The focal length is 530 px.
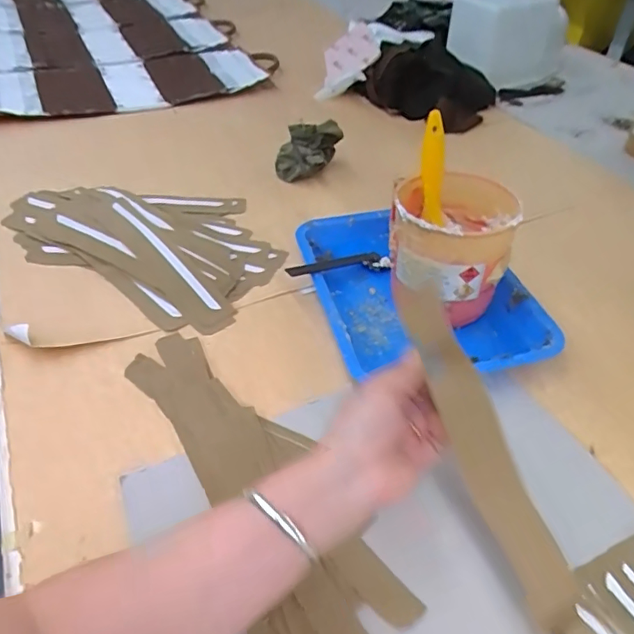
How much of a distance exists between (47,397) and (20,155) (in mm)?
685

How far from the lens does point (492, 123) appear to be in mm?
928

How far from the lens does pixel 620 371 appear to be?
519 millimetres

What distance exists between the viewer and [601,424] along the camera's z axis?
478 millimetres

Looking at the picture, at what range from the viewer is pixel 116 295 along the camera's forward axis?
23.67 inches

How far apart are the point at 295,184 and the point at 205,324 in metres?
0.31

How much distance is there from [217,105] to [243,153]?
10.4cm

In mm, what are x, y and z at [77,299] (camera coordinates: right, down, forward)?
(-268, -19, 596)

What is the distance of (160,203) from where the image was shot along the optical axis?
0.73 metres

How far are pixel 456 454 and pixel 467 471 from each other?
0.01 metres

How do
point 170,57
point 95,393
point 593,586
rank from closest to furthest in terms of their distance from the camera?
point 593,586 < point 95,393 < point 170,57

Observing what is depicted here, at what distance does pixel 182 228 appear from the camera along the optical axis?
670 mm

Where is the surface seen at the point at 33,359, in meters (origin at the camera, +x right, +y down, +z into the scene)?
(-0.281, 0.042, 0.528)

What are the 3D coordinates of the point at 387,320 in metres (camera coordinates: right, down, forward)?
(0.076, 0.003, 0.578)

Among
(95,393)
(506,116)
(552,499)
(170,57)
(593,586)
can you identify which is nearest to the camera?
(593,586)

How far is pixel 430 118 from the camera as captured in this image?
517mm

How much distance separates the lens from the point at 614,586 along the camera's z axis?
377mm

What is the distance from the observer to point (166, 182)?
109.6 cm

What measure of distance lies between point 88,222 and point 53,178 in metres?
0.48

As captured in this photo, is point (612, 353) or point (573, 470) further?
point (612, 353)

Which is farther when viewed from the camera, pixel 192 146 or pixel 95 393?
pixel 192 146

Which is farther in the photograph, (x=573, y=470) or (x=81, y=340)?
(x=81, y=340)

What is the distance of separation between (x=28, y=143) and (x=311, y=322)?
0.70 metres
